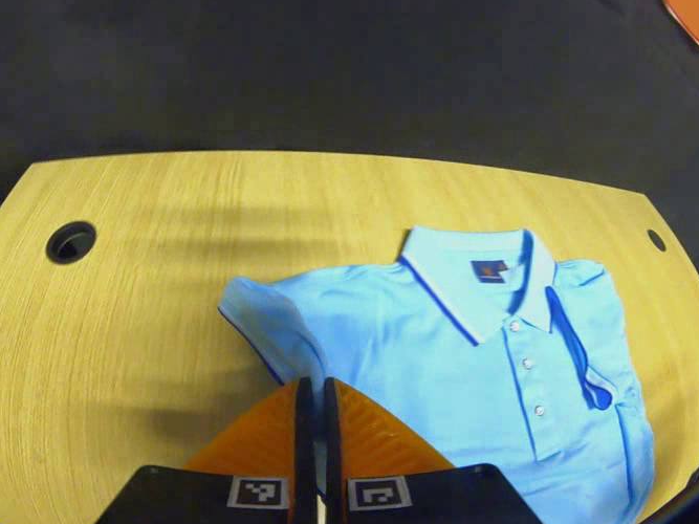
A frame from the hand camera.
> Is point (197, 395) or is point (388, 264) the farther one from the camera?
Point (388, 264).
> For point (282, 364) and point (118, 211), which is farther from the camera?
Point (118, 211).
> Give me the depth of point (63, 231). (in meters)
About 0.238 meters.
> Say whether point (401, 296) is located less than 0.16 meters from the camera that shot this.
No.
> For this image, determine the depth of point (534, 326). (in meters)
About 0.256 meters.
